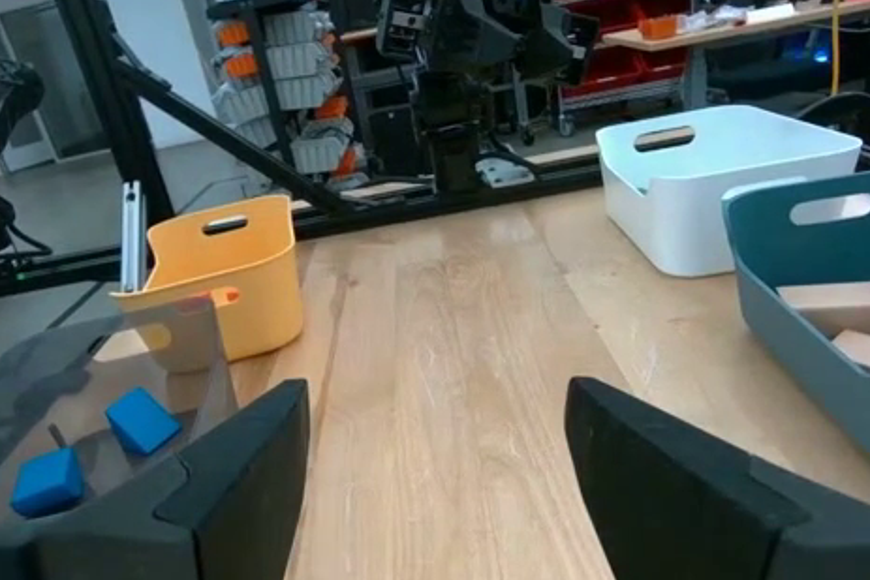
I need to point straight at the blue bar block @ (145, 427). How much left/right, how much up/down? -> That's 15.4 cm left and 15.3 cm down.
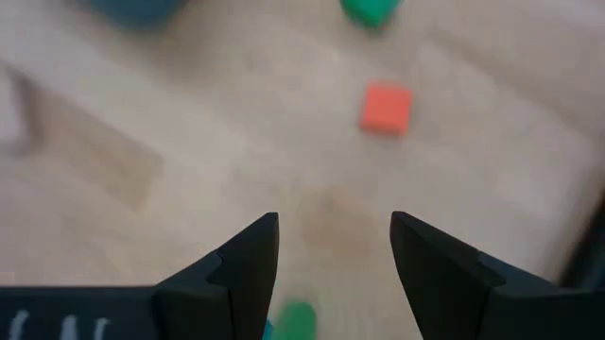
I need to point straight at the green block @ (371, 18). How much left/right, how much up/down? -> That's 3.8 cm right and 8.1 cm up.
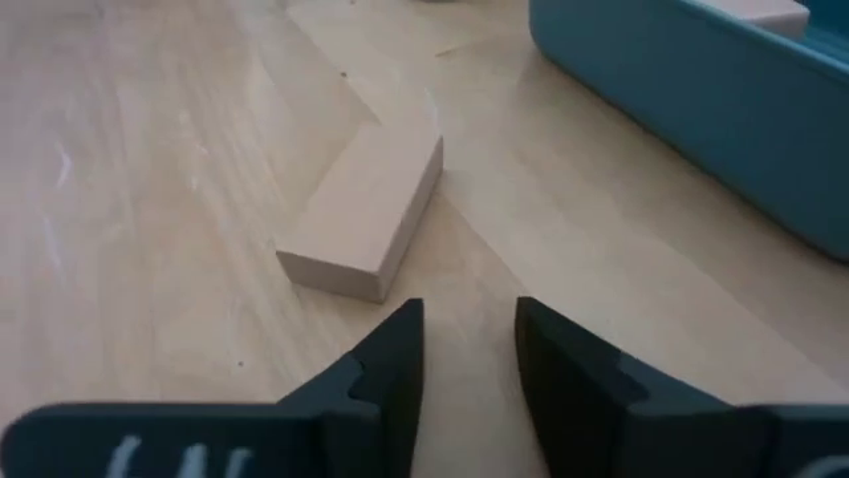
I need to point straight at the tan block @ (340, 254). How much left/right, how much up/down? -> That's 3.2 cm left and 1.4 cm up.
